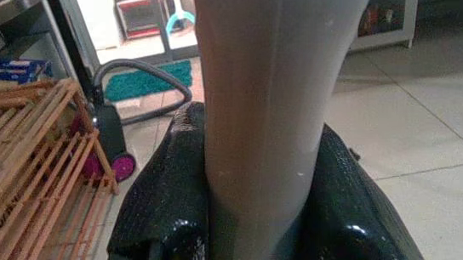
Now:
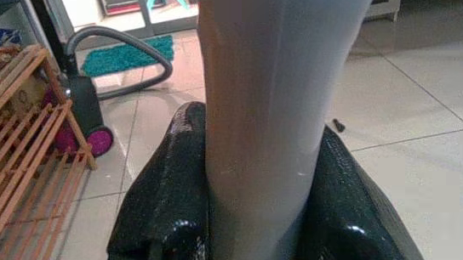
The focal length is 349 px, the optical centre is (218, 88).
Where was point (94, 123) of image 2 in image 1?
[118, 150]
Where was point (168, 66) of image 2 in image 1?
[187, 92]
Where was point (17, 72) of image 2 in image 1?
[52, 107]
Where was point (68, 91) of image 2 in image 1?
[94, 119]
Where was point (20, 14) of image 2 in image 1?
[49, 43]
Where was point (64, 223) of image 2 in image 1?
[90, 248]
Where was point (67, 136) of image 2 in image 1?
[93, 163]
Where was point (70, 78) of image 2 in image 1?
[96, 107]
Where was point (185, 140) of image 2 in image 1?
on the gripper
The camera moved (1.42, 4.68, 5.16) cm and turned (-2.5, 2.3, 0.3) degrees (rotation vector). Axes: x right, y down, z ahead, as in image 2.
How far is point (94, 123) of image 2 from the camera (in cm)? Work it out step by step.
Match in image 1: (118, 150)
Lens distortion: small
With the camera's turn undone = (118, 150) rotated by (2.5, -2.3, -0.3) degrees = (104, 136)
Parallax in y = 136 - 123 = 13 px
Pixels from centre = 136 - 88 = 48 px
Depth = (focal length × move down - pixels from centre × move ahead) / parallax = (349 × 4.68 - 48 × 5.16) / 13 = (1633.32 - 247.68) / 13 = 1385.64 / 13 = 106.6 cm
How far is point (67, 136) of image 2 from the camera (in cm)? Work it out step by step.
Match in image 1: (93, 163)
Lens distortion: small
With the camera's turn undone = (93, 163) rotated by (2.5, -2.3, -0.3) degrees = (78, 149)
Parallax in y = 149 - 136 = 13 px
Pixels from centre = 149 - 88 = 61 px
Depth = (focal length × move down - pixels from centre × move ahead) / parallax = (349 × 4.68 - 61 × 5.16) / 13 = (1633.32 - 314.76) / 13 = 1318.56 / 13 = 101.4 cm
